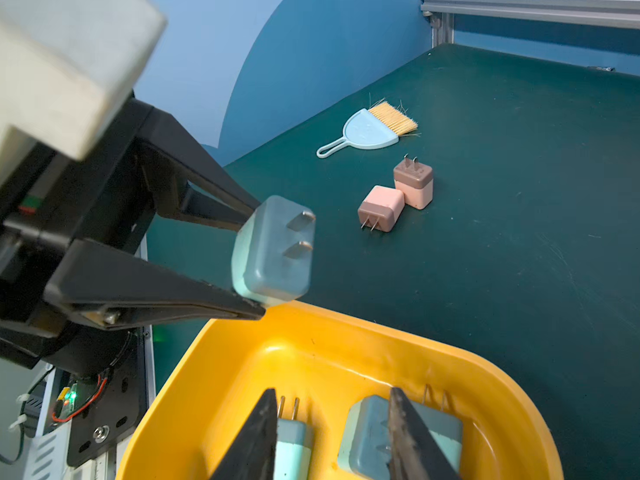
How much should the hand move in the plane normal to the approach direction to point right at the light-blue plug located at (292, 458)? left 2.4 centimetres / down 12.6 centimetres
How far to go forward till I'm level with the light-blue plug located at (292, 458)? 5.7 centimetres
